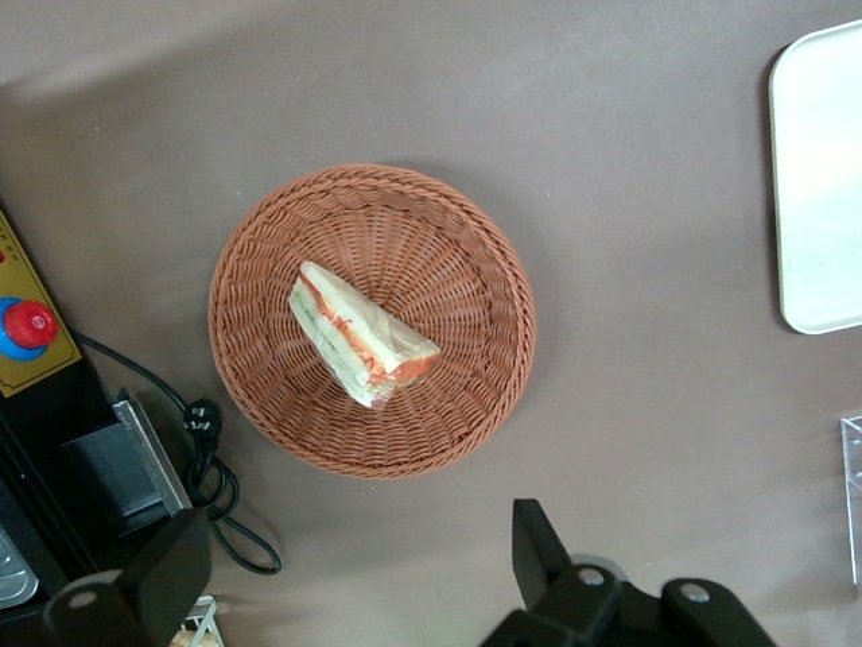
### xyz of the sandwich relative to the camera, in mm, axes x right, y down, z forward.
(-60, 5, 432)

### camera frame is x right, y down, z forward. where is the red button, in mm?
(-343, 0, 438)

